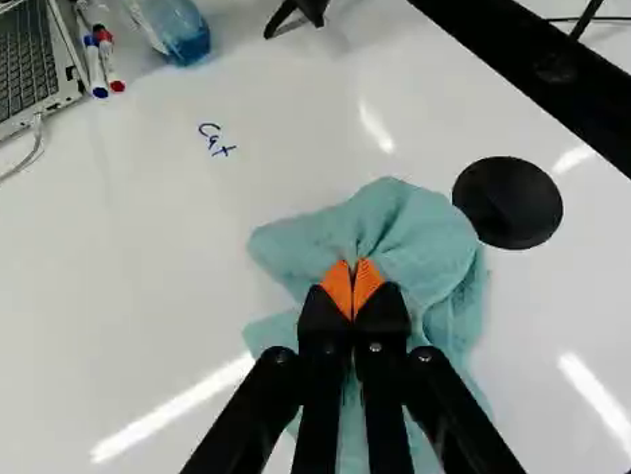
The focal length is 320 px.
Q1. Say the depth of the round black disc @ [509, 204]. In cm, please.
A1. 25.5

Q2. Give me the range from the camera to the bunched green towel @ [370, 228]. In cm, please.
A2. 20.5

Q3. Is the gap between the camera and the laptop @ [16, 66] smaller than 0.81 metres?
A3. Yes

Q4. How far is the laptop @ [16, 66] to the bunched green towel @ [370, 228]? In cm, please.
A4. 55.8

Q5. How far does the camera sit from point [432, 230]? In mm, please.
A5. 198

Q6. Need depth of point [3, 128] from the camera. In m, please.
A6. 0.415

